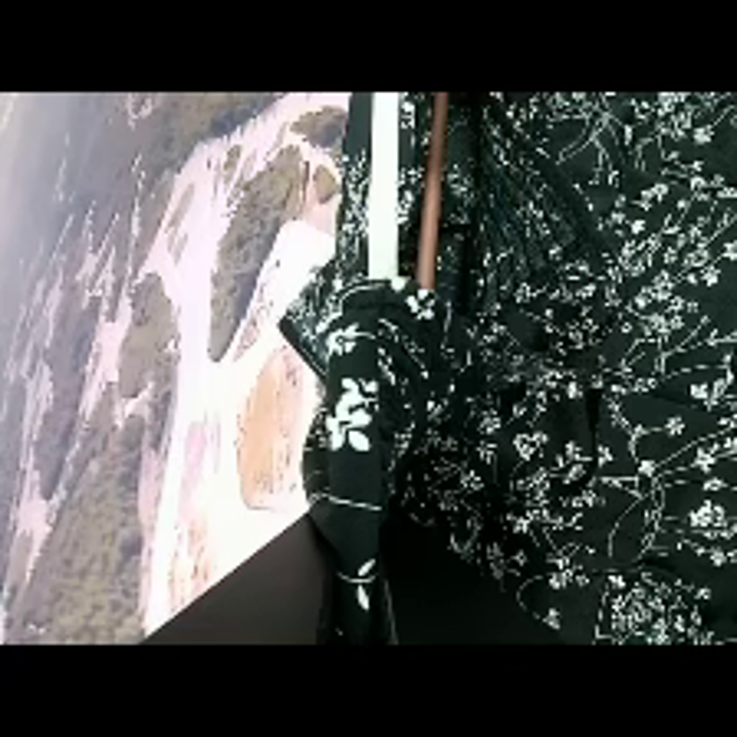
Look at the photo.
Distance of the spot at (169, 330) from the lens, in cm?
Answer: around 48.9 cm
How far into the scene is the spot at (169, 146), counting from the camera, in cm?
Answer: around 53.0 cm
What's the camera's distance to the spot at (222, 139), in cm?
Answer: around 51.1 cm
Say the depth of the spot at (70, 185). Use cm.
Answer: around 55.2 cm
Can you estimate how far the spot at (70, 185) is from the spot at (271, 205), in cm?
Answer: around 16.7 cm
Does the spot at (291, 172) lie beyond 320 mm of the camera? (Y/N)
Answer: Y
